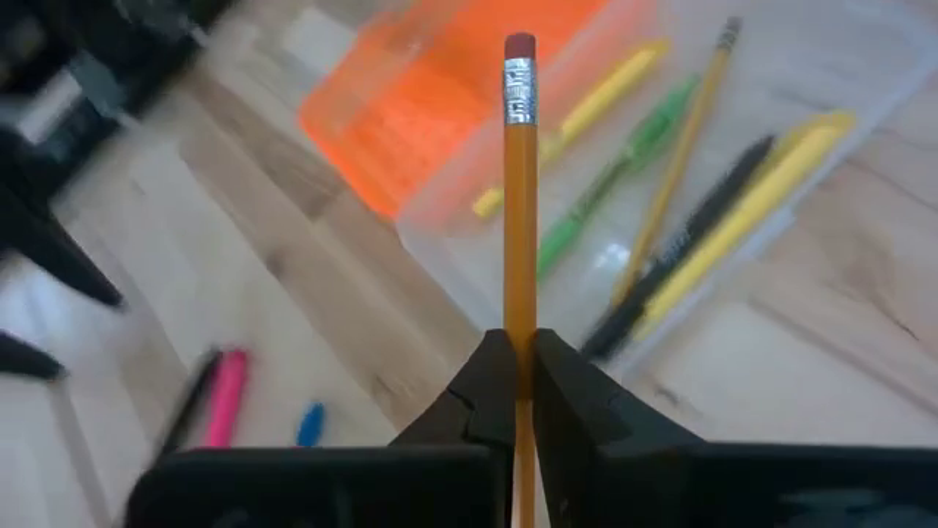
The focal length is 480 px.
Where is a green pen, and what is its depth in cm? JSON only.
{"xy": [650, 140], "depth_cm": 24.2}
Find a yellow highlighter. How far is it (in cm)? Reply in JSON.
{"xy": [812, 140], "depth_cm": 21.2}
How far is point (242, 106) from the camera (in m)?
0.402
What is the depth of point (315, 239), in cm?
31.7
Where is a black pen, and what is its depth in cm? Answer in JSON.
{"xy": [613, 329], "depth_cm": 21.1}
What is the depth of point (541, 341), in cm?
9.9
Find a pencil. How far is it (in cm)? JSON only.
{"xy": [519, 43], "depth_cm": 9.7}
